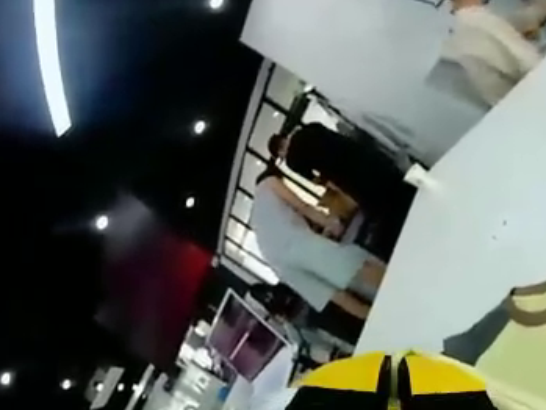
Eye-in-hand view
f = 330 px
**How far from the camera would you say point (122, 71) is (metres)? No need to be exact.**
2.60 m

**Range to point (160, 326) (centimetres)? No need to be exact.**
100 cm

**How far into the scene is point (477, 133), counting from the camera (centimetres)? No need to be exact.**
88 cm

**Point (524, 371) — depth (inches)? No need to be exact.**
10 in

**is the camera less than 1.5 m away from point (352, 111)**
No

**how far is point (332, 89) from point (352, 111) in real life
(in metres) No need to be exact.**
0.29 m

